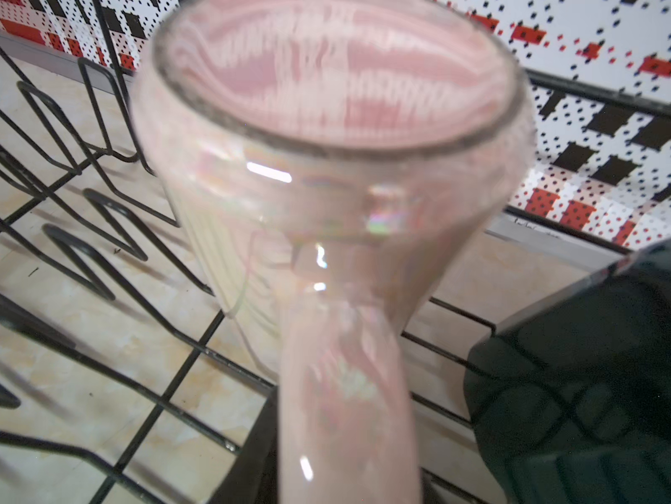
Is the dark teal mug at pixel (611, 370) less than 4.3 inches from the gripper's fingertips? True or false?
True.
